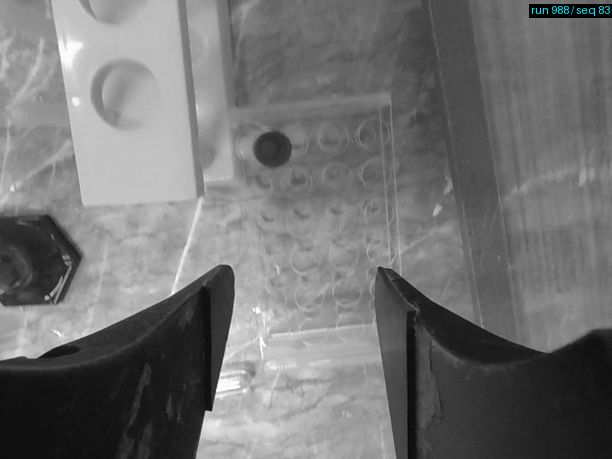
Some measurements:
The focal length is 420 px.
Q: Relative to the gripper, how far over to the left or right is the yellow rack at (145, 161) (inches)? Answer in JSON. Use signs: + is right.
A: {"right_in": -2.0}
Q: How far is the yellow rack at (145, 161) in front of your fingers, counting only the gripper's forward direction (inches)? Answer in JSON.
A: {"answer_in": 0.8}
